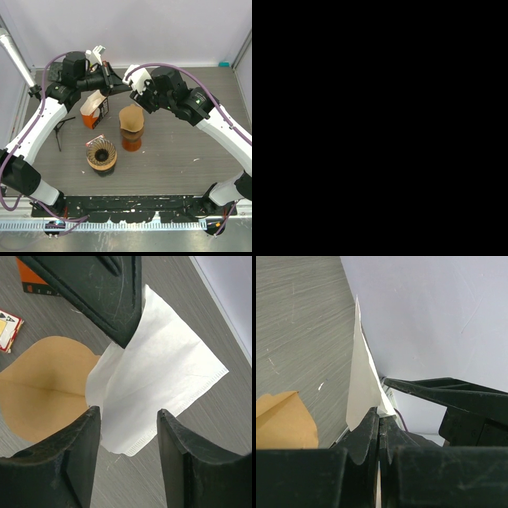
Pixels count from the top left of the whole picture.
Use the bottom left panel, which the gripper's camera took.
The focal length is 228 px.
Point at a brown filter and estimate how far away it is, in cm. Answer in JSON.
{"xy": [44, 390], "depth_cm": 28.5}
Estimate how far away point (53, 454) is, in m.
0.07
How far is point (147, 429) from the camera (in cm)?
19.1
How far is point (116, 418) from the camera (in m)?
0.15
